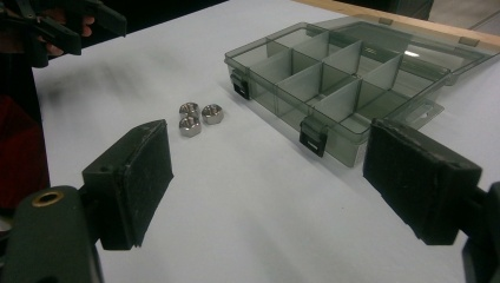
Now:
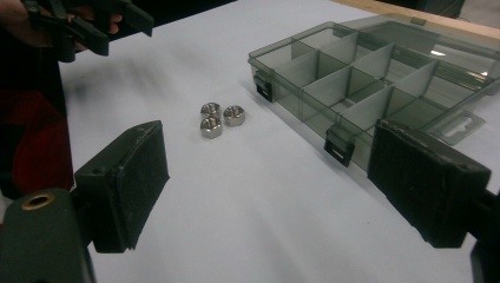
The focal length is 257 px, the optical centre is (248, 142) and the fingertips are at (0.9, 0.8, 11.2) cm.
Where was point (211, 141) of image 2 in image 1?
[190, 139]
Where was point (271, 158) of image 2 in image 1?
[249, 153]
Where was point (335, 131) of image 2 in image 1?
[308, 123]
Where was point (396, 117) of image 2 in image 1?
[368, 109]
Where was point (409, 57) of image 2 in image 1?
[378, 53]
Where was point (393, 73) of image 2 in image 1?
[363, 69]
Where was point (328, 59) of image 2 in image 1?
[301, 57]
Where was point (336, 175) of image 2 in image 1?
[312, 165]
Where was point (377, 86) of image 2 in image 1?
[348, 80]
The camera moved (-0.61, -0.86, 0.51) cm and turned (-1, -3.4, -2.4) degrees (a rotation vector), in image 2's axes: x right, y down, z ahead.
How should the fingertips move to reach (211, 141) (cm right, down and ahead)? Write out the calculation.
Same point in image 1: (190, 139)
Lens distortion: small
Without the rotation = (190, 139) rotated by (1, 3.4, 2.4) degrees = (206, 132)
Parallax in y = 132 − 141 = -9 px, too small to triangulate
Estimated depth ≈ 26.6 cm
Right of the camera = (x − centre x) × depth / focal length = (211 − 248) × 26.6 / 257 = -3.8 cm
Down from the camera = (y − centre y) × depth / focal length = (141 − 142) × 26.6 / 257 = -0.1 cm
Offset = (right, down, depth) − fingertips = (-3.8, -0.1, 26.6) − (0.9, 0.8, 11.2) = (-4.7, -0.9, 15.4) cm
Is that point where the fingertips would close? no
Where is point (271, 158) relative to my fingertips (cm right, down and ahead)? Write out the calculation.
Same point in image 1: (249, 153)
Lens distortion: small
Without the rotation = (249, 153) rotated by (1, 3.4, 2.4) degrees = (264, 149)
Parallax in y = 149 − 158 = -9 px, too small to triangulate
Estimated depth ≈ 23.6 cm
Right of the camera = (x − centre x) × depth / focal length = (271 − 248) × 23.6 / 257 = 2.1 cm
Down from the camera = (y − centre y) × depth / focal length = (158 − 142) × 23.6 / 257 = 1.5 cm
Offset = (right, down, depth) − fingertips = (2.1, 1.5, 23.6) − (0.9, 0.8, 11.2) = (1.2, 0.7, 12.4) cm
Is that point where the fingertips would close? no
